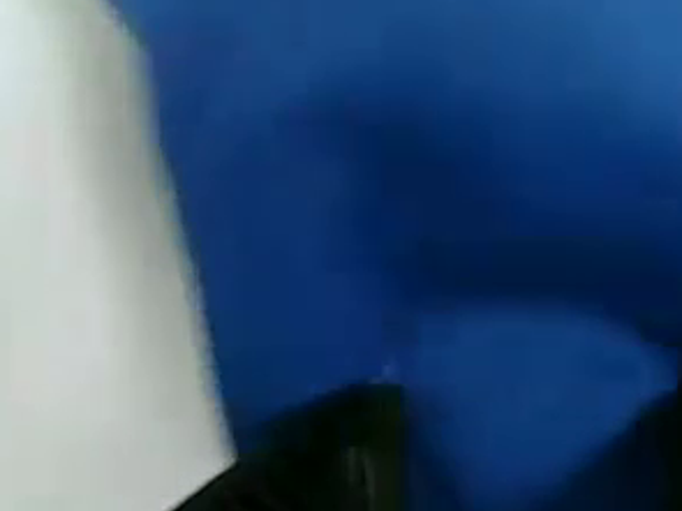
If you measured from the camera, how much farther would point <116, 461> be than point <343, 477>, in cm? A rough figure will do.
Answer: Around 5 cm.
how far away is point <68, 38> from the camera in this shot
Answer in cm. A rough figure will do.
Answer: Around 16 cm.
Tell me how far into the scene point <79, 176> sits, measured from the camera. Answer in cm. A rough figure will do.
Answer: Around 16 cm.
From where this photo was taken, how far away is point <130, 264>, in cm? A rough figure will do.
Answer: Around 16 cm.
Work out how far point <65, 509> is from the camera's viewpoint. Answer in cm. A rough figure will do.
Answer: Around 17 cm.
